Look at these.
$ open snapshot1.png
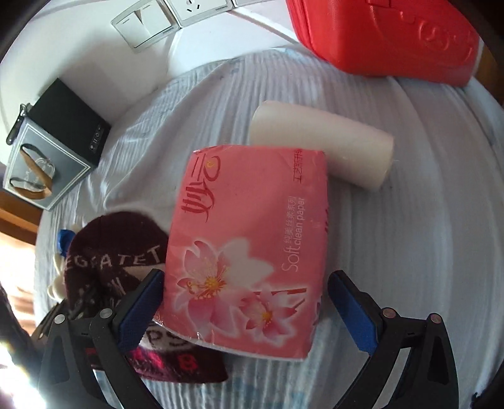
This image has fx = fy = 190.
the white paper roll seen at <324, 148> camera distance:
4.2 inches
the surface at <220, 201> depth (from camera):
3.9 inches
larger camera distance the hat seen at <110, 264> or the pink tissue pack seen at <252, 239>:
the hat
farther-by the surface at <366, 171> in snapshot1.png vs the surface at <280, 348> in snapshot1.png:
1.0 inches
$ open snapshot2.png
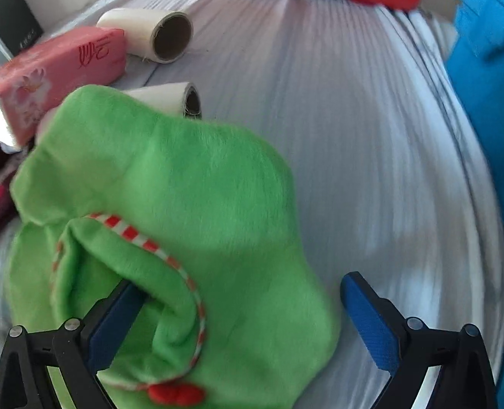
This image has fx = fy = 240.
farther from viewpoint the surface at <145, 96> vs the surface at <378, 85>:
the surface at <378, 85>
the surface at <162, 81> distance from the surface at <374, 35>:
8.8 inches
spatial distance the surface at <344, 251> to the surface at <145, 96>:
5.0 inches
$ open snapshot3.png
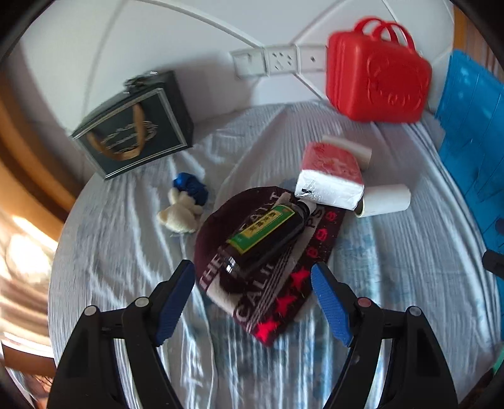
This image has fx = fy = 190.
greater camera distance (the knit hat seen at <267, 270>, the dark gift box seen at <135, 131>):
the dark gift box
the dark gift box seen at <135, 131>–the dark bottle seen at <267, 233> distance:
13.6 inches
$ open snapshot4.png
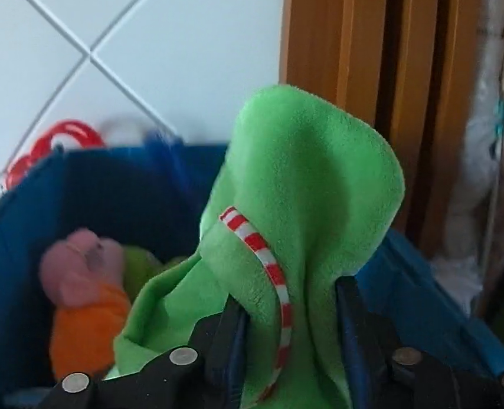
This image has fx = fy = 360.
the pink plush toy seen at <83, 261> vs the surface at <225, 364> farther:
the pink plush toy seen at <83, 261>
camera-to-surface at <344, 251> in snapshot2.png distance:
4.5 inches
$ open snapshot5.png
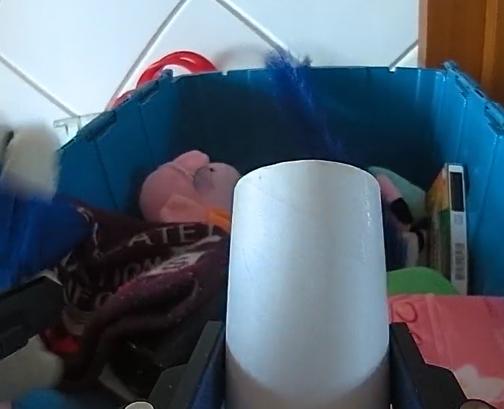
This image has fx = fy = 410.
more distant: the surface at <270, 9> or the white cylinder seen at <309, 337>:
the surface at <270, 9>
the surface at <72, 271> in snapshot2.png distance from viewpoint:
3.4 inches
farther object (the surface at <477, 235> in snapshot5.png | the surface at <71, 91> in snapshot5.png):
the surface at <71, 91> in snapshot5.png
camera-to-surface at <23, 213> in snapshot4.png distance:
13.8 inches
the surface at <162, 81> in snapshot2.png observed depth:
5.9 inches
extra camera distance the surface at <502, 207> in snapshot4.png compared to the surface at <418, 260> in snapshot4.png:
24.0 inches
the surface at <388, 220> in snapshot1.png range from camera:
4.4 inches
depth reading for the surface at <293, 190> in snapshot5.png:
4.3 inches
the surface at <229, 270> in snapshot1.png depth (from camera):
3.4 inches
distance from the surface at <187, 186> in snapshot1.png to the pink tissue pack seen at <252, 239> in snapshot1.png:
1.9 inches
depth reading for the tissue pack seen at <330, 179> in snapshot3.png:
8.4 inches
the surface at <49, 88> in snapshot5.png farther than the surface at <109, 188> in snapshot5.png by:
19.8 inches
